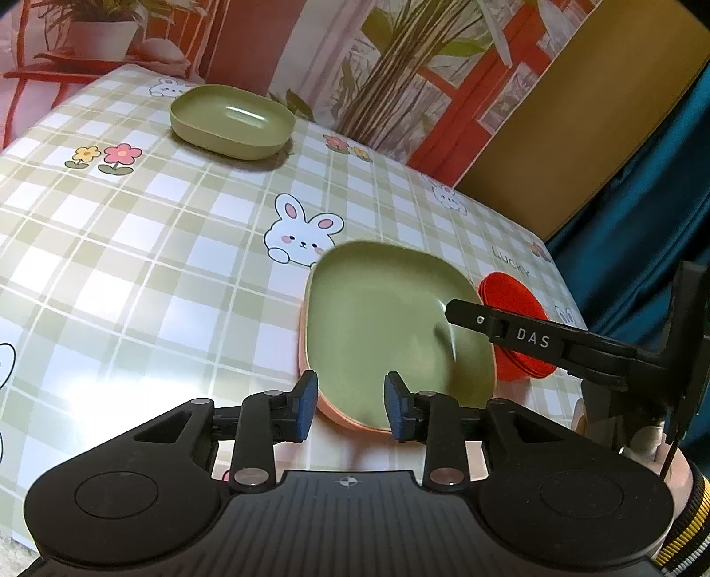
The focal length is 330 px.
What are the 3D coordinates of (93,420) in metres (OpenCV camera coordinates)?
(-0.144, 0.070, 0.136)

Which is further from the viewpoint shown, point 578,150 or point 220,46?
point 578,150

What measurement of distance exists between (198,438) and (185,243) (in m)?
0.203

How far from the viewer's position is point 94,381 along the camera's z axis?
148 mm

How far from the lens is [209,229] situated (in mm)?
254

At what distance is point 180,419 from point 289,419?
34 millimetres

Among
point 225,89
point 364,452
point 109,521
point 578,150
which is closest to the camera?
point 109,521

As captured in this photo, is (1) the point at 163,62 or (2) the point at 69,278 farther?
(1) the point at 163,62

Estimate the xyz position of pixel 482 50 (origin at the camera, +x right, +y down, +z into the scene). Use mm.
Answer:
(214, -393, 386)

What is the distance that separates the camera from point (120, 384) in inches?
6.18

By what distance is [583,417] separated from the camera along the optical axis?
0.537 ft

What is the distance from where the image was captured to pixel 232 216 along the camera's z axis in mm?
274

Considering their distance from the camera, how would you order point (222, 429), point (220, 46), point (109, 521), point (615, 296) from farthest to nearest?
point (615, 296) > point (220, 46) > point (222, 429) > point (109, 521)

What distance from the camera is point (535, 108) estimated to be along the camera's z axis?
1.572 feet

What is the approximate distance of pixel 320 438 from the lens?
0.654 ft

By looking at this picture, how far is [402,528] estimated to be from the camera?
4.5cm

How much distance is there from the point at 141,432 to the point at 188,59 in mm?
582

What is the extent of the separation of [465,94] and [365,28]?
0.657 ft

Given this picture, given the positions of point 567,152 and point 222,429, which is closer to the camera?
point 222,429

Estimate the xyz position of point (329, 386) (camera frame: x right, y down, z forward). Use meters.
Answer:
(-0.012, 0.058, 0.210)

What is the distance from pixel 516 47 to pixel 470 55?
0.085 meters

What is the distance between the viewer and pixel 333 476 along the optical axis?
6.0 centimetres

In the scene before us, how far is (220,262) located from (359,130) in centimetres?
41.8
